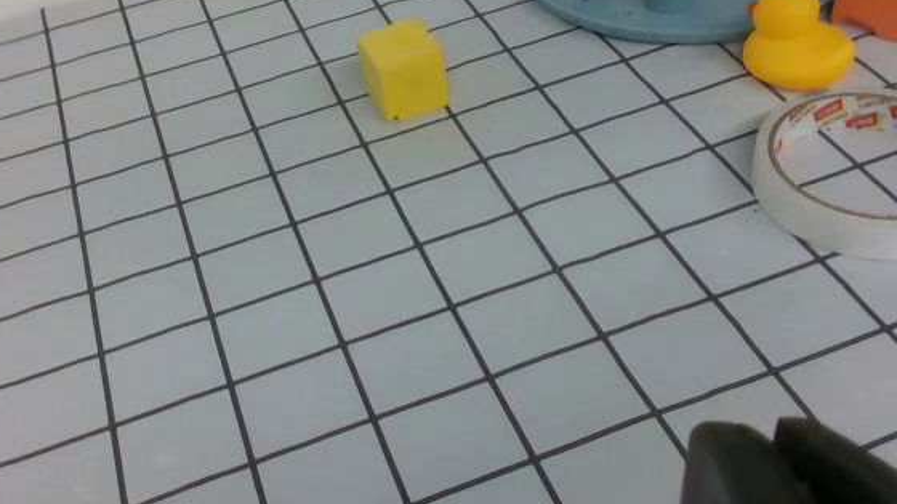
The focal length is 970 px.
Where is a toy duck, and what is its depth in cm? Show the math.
Position in the image: (796, 34)
Endpoints: (758, 1), (825, 87)
Apparent size = sqrt((825 - 758)**2 + (87 - 1)**2) = 109 px
Actual size ~ 5.1 cm
Depth = focal length * actual size / apparent size = 970 * 5.1 / 109 = 45.4 cm
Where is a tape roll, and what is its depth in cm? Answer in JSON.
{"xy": [841, 164], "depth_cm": 43.2}
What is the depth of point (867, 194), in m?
0.417
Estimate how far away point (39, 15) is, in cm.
62.1
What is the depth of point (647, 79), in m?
0.497
